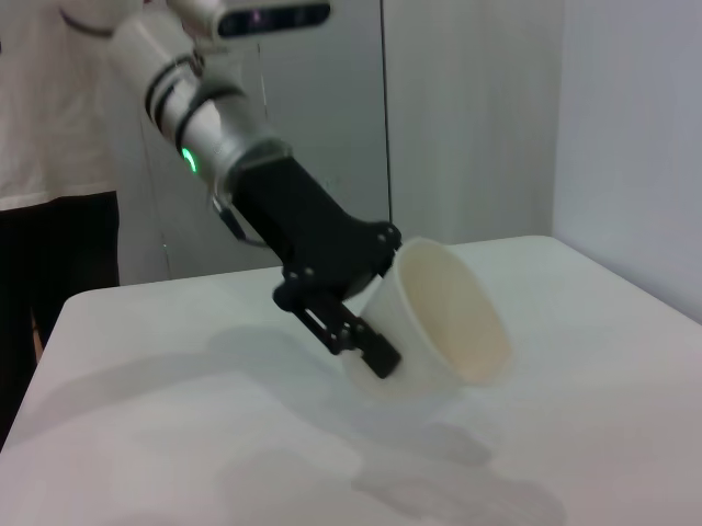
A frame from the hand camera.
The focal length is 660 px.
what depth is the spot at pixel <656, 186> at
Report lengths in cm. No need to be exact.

72cm or so.

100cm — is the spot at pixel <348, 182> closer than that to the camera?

no

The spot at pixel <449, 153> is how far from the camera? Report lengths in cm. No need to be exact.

Roughly 146cm from the viewpoint.

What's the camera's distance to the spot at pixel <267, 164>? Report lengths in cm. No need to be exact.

The spot at pixel <267, 164> sits about 42cm away.

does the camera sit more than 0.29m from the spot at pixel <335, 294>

yes

